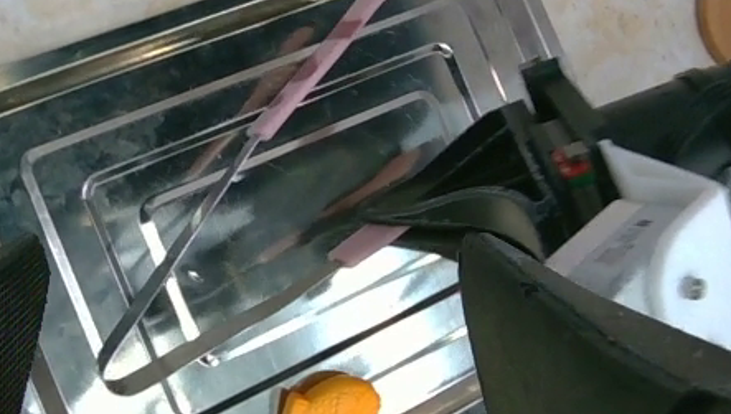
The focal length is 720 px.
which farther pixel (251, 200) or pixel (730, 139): pixel (251, 200)
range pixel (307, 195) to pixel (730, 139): 0.197 m
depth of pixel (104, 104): 0.339 m
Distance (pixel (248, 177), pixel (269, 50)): 0.070 m
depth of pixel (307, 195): 0.378 m
